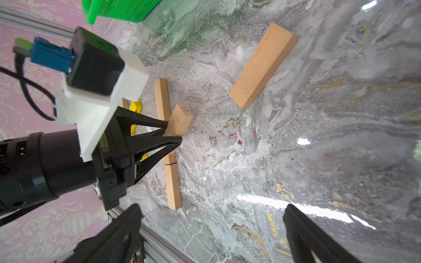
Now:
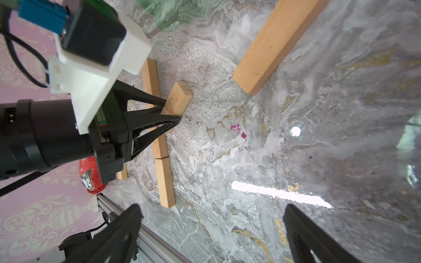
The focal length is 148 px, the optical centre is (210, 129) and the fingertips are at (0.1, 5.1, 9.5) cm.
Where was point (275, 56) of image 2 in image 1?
[260, 79]
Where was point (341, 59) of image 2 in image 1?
[309, 82]
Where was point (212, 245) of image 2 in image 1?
[215, 243]
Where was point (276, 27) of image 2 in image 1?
[260, 58]
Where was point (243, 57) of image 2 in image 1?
[237, 79]
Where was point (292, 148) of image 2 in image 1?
[278, 151]
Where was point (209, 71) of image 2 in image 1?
[211, 89]
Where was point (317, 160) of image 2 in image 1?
[297, 161]
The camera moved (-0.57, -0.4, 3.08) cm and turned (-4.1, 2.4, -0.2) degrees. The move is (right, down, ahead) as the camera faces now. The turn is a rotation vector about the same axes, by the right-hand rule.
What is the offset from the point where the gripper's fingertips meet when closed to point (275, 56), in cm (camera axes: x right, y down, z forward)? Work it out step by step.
Same point in image 1: (260, 79)
Lens distortion: small
With the camera's turn undone = (260, 79) rotated by (4.1, -2.4, 0.2) degrees = (255, 68)
Shift in x = 255 − 275 = -20 px
Pixels from centre = 255 − 210 = 45 px
Depth = (focal length × move right − pixels from centre × move ahead) ÷ shift = (148 × (-0.57) − 45 × 3.08) ÷ (-20) = (-84.36 − 138.6) ÷ (-20) = -222.96 ÷ (-20) = 11.1 cm
Right of the camera ≈ 4.9 cm
Down from the camera ≈ -5.2 cm
Offset = (right, down, depth) − fingertips = (4.9, -5.2, 11.1) − (0.1, 5.1, 9.5) = (4.8, -10.3, 1.6) cm
If I closed now, would that point be between the fingertips? no
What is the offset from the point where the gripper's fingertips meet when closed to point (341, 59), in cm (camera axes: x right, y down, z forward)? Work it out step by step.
Same point in image 1: (309, 82)
Lens distortion: small
With the camera's turn undone = (309, 82) rotated by (4.1, -2.4, 0.2) degrees = (303, 72)
Shift in x = 303 − 341 = -38 px
Pixels from centre = 303 − 210 = 93 px
Depth = (focal length × move right − pixels from centre × move ahead) ÷ shift = (148 × (-0.57) − 93 × 3.08) ÷ (-38) = (-84.36 − 286.44) ÷ (-38) = -370.8 ÷ (-38) = 9.8 cm
Right of the camera ≈ 8.7 cm
Down from the camera ≈ -4.3 cm
Offset = (right, down, depth) − fingertips = (8.7, -4.3, 9.8) − (0.1, 5.1, 9.5) = (8.6, -9.4, 0.3) cm
If I closed now, would that point be between the fingertips? no
